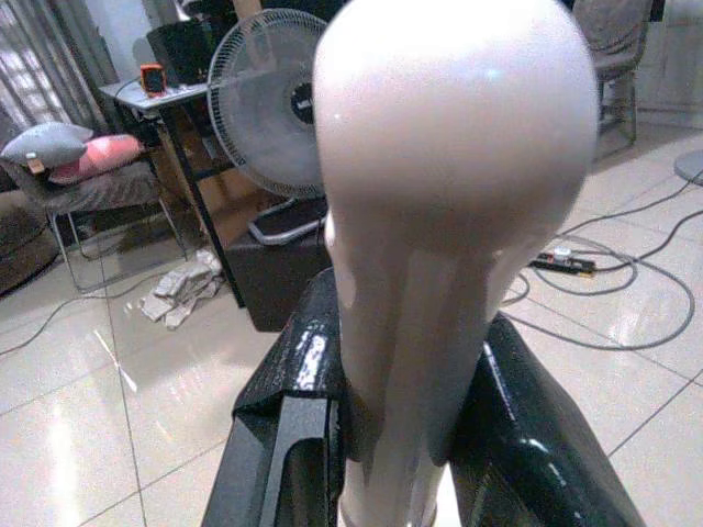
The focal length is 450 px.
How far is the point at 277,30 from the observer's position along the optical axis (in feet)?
3.011

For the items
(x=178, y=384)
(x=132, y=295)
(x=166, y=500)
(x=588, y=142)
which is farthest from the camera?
(x=132, y=295)

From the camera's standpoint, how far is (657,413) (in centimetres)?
81.8

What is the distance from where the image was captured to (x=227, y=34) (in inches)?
34.46

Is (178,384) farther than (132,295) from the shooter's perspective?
No

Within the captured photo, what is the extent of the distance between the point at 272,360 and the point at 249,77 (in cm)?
94.5

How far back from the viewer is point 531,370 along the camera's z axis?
0.209 feet

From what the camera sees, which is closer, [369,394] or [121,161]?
[369,394]

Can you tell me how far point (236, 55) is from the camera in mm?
887

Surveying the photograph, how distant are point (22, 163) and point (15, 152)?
3.5 centimetres

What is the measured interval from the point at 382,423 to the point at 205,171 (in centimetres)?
118.1

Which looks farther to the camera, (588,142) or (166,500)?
(166,500)

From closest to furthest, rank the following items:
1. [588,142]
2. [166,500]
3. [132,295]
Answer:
1. [588,142]
2. [166,500]
3. [132,295]

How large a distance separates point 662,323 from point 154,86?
1.333 m

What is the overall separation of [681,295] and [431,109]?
48.18 inches

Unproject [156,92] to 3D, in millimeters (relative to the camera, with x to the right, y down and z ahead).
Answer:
(-505, -434, 1139)

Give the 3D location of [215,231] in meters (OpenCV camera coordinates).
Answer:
(-0.399, -0.090, 1.291)

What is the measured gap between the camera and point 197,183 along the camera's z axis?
1.221 m

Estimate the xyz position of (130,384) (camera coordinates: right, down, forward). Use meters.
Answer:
(-0.568, 0.310, 1.129)

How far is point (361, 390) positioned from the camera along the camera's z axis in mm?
63

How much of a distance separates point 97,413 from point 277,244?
59.8 cm

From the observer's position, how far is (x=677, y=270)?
1.091m

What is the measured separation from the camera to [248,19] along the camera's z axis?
89.0 cm
